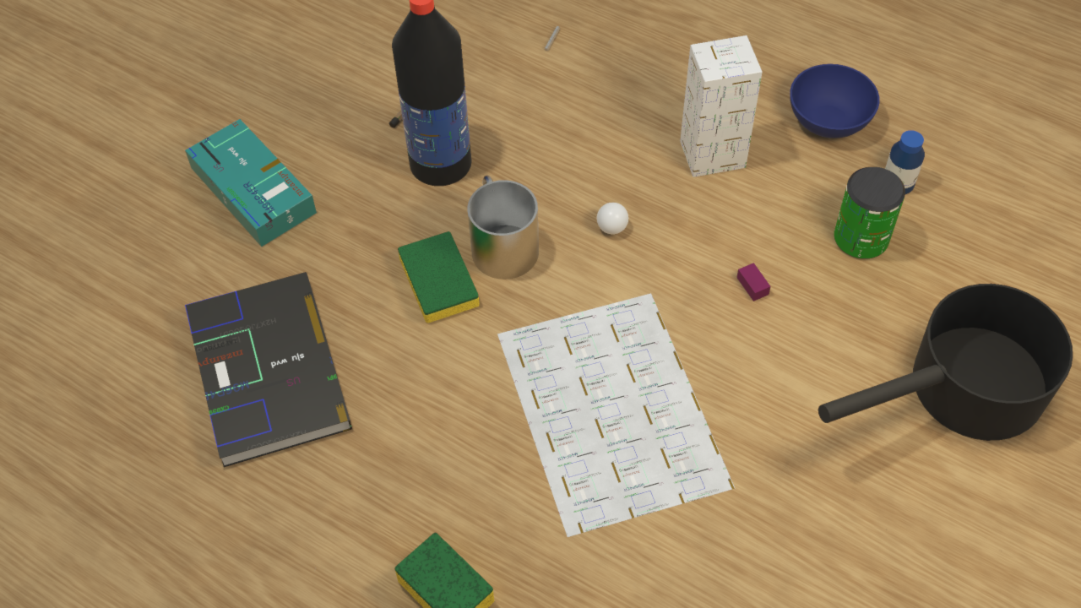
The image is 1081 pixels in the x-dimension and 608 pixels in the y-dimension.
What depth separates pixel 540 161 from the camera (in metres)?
1.892

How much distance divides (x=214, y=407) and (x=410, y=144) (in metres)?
0.446

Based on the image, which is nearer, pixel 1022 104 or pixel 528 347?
pixel 528 347

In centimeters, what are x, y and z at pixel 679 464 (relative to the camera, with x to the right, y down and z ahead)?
(16.8, 19.4, 162.0)

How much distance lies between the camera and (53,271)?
179.7cm

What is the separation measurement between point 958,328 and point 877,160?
29.3cm

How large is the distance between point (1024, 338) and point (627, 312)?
50.1 centimetres

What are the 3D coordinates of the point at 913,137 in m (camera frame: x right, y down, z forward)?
(0.497, -0.222, 1.787)

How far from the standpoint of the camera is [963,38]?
2.015 metres

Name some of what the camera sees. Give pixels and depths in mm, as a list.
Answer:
- bowl [833, 100]: 1941 mm
- can [869, 212]: 1704 mm

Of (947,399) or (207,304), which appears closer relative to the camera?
(947,399)

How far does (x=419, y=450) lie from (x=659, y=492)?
296 millimetres

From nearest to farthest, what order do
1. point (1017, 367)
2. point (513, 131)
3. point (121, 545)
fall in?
point (121, 545)
point (1017, 367)
point (513, 131)

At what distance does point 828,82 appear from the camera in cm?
193.7

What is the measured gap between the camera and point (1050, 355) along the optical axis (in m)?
1.652

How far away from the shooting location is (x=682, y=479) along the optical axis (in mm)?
1609

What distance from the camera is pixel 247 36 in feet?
6.694

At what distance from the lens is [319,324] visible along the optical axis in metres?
1.714
